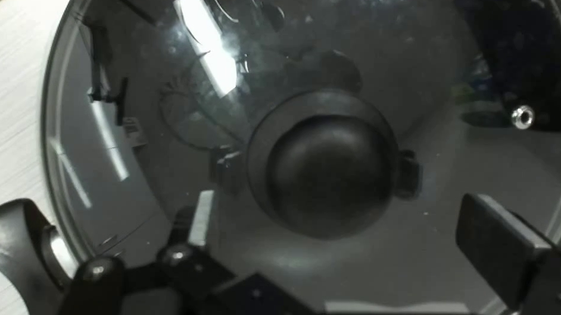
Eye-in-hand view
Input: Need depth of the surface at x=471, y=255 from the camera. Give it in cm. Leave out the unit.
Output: 15.7
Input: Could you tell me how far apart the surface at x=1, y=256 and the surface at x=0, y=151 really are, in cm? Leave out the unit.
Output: 12.1
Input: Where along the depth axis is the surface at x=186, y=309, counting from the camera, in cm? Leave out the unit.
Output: 11.3
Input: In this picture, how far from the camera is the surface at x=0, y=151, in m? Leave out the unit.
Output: 0.308
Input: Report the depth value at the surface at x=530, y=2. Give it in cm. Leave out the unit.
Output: 19.4
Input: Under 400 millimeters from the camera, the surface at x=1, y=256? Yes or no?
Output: yes
